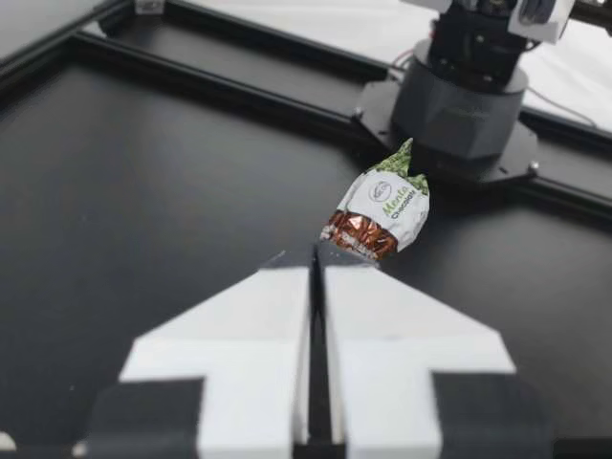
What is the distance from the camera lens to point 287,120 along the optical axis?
2.097 feet

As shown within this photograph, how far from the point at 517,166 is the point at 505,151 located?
0.026m

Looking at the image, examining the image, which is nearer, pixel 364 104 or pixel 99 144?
pixel 99 144

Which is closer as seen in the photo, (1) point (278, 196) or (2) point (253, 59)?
(1) point (278, 196)

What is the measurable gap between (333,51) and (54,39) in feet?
1.047

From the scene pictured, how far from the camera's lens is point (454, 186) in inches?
23.63

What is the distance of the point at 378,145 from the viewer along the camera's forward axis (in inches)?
23.98

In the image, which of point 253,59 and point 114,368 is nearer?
point 114,368

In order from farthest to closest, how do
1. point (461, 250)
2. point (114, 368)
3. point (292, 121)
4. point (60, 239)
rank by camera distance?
point (292, 121)
point (461, 250)
point (60, 239)
point (114, 368)

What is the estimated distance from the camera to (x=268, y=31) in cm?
77.3

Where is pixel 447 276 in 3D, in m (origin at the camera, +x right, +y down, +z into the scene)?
(0.099, 0.041, 0.495)

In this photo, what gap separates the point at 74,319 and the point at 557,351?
341mm

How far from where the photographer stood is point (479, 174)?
0.591 m

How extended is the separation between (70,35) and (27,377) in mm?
434

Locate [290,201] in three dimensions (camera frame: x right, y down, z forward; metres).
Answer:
(-0.031, -0.022, 0.533)

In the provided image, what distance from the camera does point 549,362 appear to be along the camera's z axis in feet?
1.452

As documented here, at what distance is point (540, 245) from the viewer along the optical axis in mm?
553

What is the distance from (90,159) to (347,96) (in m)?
0.307

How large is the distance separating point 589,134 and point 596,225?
7.13 inches

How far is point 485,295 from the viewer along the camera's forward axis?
0.485 m

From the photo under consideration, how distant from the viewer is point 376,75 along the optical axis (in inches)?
29.90

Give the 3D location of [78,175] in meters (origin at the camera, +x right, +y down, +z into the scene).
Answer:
(-0.204, -0.042, 0.505)

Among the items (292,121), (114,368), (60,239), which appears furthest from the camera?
(292,121)
